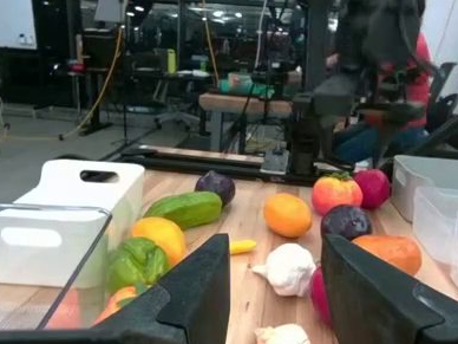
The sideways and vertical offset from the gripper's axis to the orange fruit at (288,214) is 5.4 centimeters to the right and 15.8 centimeters down.
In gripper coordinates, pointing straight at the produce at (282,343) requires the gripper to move down.
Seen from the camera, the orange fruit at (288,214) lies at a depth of 52.5 centimeters.
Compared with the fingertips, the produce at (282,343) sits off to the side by 2.2 centimeters to the right.
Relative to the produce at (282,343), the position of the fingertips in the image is higher.
